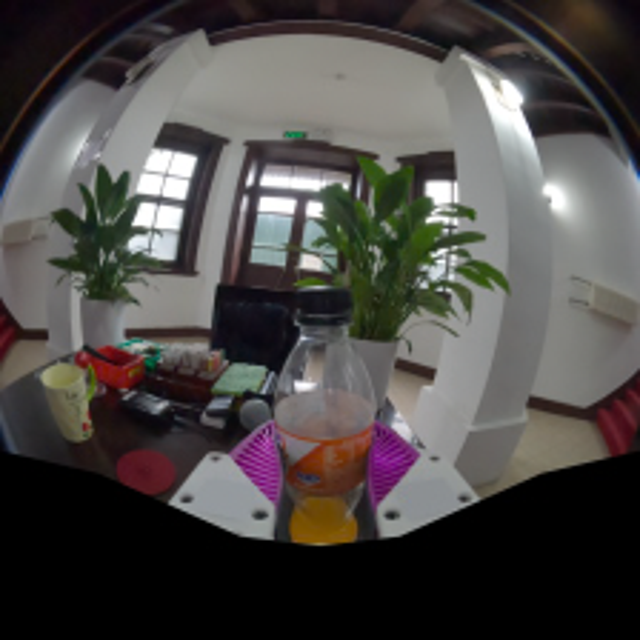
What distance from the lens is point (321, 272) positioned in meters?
5.487

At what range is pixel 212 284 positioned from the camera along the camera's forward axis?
16.587ft

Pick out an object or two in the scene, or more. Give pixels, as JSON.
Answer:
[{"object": "woven basket-like tray", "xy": [190, 370]}, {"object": "pale yellow-green cup", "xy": [67, 401]}, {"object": "black cap", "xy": [324, 304]}, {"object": "dark wooden door", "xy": [278, 212]}, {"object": "white column", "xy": [492, 230]}]
